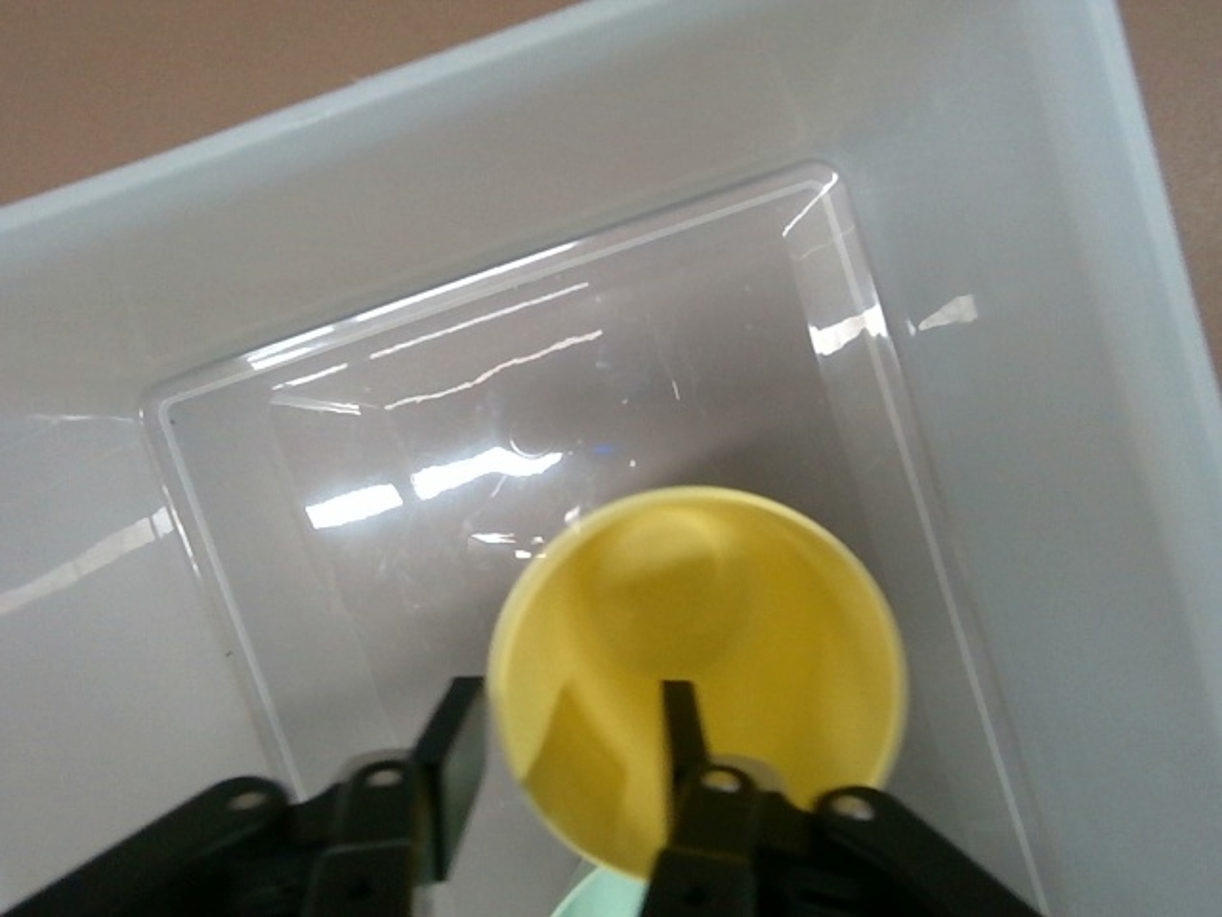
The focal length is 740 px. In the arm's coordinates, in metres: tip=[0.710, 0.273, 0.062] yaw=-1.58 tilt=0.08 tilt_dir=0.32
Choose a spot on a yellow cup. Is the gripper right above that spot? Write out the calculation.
Yellow cup: pixel (711, 587)
Spot straight below the gripper: (570, 746)
Gap right in the picture: about 0.036 m
Gap up in the picture: about 0.027 m
Picture right, in the arm's axes = (cos(yaw), sin(yaw)) = (cos(-1.58), sin(-1.58)) = (-0.009, -1.000)
Picture up, in the arm's axes = (-sin(yaw), cos(yaw)) = (1.000, -0.009)
Move = gap right * picture right + gap up * picture up = 0.036 * (-0.009, -1.000) + 0.027 * (1.000, -0.009) = (0.027, -0.036) m
New position = tip + move = (0.710, 0.273) + (0.027, -0.036) = (0.737, 0.237) m
Length of the move = sqrt(0.027^2 + (-0.036)^2) = 0.045 m
Lined up (within 0.02 m)? 0.045 >= 0.02, so no
